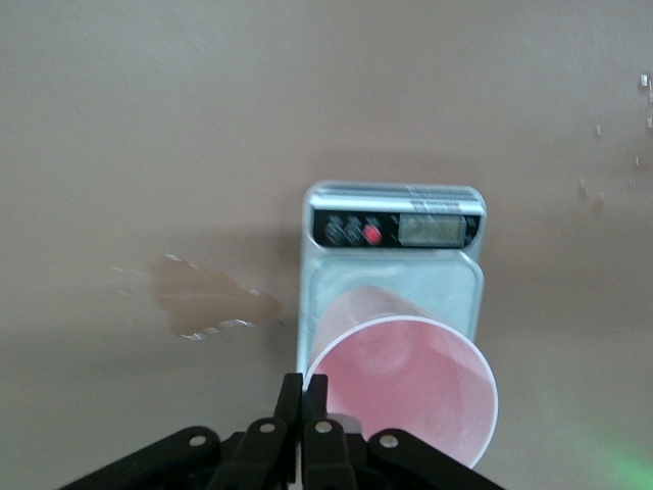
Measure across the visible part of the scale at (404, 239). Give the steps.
True size ≈ 14.7 cm
Edges: (301, 276), (482, 283)
Apparent size = √((482 − 301)² + (283 − 276)²) = 181 px
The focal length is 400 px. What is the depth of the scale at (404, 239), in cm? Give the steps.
Depth = focal length × true size ÷ apparent size = 400 × 14.7 ÷ 181 = 32.5 cm
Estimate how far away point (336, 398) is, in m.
0.213
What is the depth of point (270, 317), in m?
0.337
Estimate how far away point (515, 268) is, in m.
0.367
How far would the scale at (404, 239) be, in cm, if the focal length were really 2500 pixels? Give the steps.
Depth = focal length × true size ÷ apparent size = 2500 × 14.7 ÷ 181 = 203.0 cm
